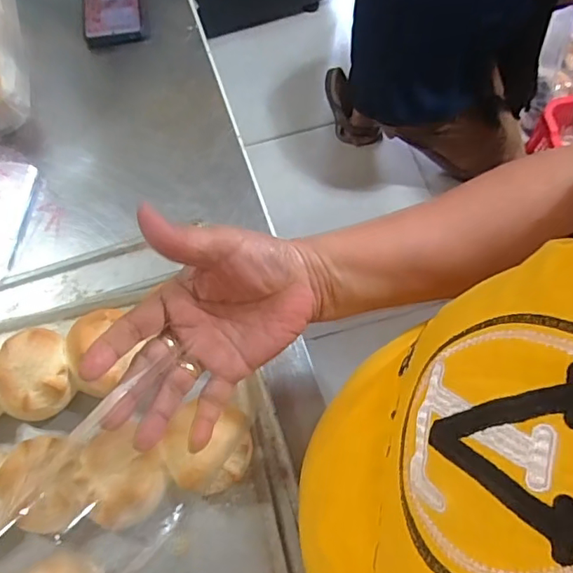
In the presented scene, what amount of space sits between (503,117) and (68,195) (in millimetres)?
1061

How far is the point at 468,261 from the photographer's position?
1.055ft

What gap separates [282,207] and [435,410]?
3.678 ft

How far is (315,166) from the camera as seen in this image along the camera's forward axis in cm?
148.8

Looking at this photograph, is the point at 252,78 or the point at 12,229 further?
the point at 252,78

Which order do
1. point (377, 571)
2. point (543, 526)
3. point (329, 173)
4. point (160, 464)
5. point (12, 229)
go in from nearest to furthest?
point (543, 526) → point (377, 571) → point (160, 464) → point (12, 229) → point (329, 173)

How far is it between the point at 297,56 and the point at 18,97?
1.203 meters

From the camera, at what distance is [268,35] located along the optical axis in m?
1.608

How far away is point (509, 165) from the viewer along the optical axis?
0.343 m

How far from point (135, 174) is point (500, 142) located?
963 millimetres

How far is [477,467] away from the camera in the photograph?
0.641ft

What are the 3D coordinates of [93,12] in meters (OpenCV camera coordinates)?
(-0.252, -0.356, 0.674)

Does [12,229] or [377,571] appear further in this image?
[12,229]

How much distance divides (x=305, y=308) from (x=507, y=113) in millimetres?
1151

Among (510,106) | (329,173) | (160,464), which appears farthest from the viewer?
(329,173)

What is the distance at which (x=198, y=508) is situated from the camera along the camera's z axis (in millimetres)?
431

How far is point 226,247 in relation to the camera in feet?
0.985

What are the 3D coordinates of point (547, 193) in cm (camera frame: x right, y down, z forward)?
(15.2, -5.4, 32.2)

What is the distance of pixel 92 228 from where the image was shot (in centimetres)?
56.9

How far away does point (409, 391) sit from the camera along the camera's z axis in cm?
25.7

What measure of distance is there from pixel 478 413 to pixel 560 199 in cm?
17.2

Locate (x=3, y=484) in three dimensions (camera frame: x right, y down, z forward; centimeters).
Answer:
(-22.4, 15.7, 38.6)

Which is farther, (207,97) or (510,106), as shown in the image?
(510,106)
